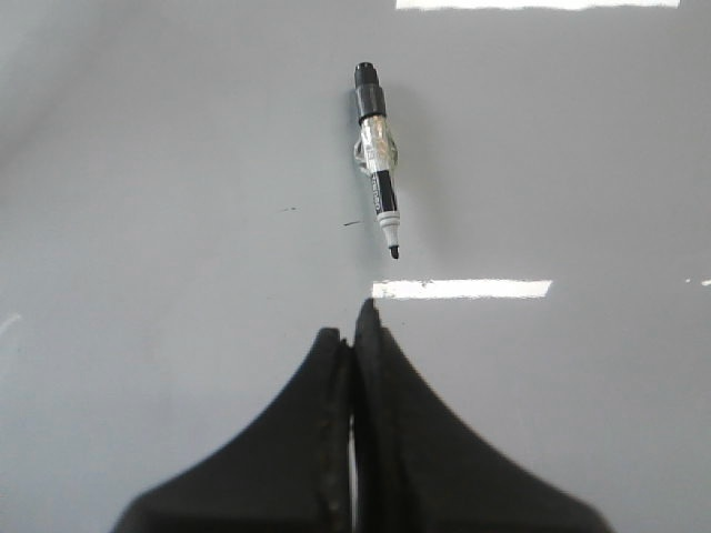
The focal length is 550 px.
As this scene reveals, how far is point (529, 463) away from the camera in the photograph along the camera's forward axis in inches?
13.78

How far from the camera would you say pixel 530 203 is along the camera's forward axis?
0.380 m

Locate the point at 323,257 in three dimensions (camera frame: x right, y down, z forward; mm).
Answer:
(-22, 9, 370)

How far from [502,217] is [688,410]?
0.562 feet

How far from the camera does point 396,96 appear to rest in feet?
1.287

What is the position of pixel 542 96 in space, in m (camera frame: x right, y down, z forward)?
(0.133, -0.106, 0.394)

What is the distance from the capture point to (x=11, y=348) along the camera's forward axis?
35.5cm

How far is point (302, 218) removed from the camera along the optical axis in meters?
0.375

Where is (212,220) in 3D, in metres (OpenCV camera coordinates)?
(-0.098, -0.016, 0.373)

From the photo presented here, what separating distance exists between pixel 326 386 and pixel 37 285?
0.344 meters

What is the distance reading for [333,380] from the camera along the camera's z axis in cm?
8.9

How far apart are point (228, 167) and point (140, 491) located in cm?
21.5

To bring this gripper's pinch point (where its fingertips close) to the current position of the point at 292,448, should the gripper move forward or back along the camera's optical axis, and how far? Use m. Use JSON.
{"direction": "back", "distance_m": 0.048}

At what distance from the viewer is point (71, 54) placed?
0.392 m

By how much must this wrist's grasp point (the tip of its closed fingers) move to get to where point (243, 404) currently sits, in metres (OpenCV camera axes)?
(-0.072, 0.070, 0.236)

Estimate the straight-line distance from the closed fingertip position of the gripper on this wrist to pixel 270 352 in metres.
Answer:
0.251

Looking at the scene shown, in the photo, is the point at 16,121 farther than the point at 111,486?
Yes

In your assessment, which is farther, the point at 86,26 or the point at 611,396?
the point at 86,26

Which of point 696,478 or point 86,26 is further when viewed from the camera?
point 86,26

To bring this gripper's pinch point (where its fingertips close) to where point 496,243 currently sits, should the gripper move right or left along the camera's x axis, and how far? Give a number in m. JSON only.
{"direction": "right", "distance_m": 0.096}

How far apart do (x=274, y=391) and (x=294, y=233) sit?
10.4cm

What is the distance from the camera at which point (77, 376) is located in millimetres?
353

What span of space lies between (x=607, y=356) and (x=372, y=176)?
0.194 m

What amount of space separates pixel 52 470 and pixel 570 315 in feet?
1.130

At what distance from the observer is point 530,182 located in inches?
15.06
